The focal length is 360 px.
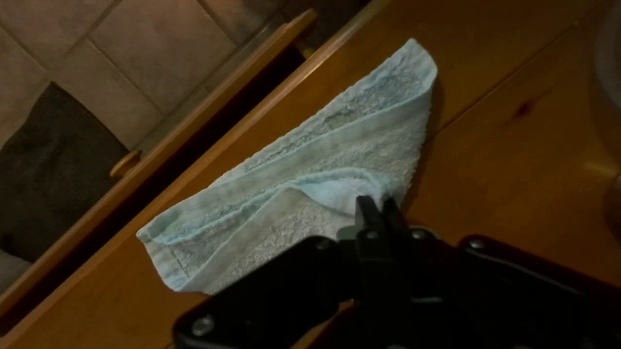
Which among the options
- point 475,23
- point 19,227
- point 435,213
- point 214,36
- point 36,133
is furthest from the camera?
point 19,227

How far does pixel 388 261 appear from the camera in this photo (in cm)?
10.5

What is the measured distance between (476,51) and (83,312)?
1.071ft

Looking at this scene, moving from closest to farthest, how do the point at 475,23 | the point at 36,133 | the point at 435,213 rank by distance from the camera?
the point at 475,23 < the point at 435,213 < the point at 36,133

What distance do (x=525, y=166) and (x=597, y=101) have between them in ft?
0.19

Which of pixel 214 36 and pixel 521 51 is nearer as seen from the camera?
pixel 521 51

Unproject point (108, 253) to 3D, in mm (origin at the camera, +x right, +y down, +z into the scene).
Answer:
(-144, 55, 251)

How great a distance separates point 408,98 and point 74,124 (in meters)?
1.21

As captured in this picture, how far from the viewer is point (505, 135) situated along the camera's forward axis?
0.23 meters

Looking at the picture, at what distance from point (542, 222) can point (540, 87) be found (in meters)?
0.10

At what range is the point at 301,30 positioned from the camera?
1.050 ft

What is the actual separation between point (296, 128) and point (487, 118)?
4.85 inches

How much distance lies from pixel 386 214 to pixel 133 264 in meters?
0.19

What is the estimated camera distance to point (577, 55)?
0.22 metres

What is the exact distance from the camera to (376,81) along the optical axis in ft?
0.68

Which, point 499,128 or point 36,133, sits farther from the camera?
point 36,133

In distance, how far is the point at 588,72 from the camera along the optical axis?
0.22 metres

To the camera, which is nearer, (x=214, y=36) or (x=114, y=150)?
(x=214, y=36)

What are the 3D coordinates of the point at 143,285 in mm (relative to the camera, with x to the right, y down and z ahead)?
(-123, 79, 258)

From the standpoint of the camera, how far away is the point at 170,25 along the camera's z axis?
103.0cm

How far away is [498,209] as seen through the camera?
0.25 m

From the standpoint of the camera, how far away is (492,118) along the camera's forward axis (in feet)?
0.75

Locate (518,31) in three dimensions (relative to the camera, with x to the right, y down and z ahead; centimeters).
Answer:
(12.4, -8.7, 21.5)
